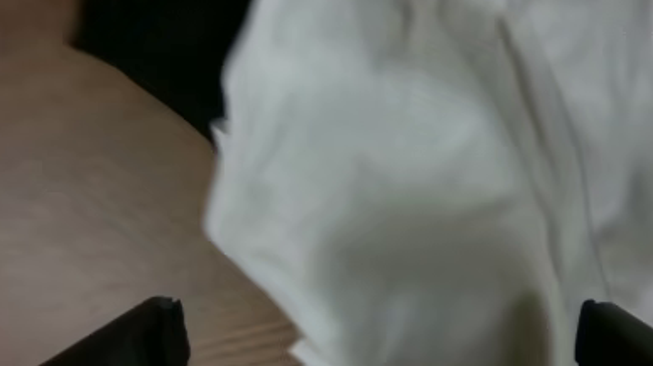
Question: How much should the hand move in the plane normal to the approach direction to point right at the white cloth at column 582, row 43, in m?
Answer: right by 0.059, up by 0.026

Question: How far does the TCP still need to travel forward to reach the level of the white cloth, in m? Digits only.
Answer: 0.085

